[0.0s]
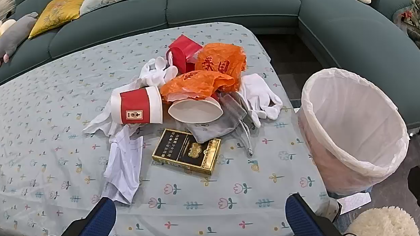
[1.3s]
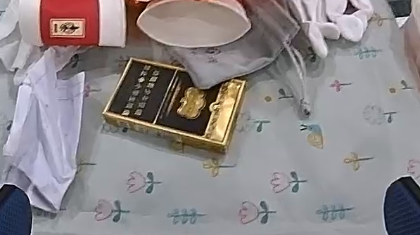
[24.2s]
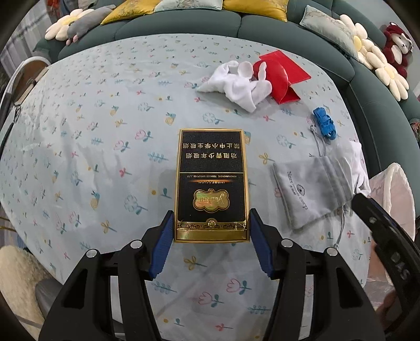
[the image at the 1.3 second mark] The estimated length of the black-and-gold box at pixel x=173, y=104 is 94 mm.
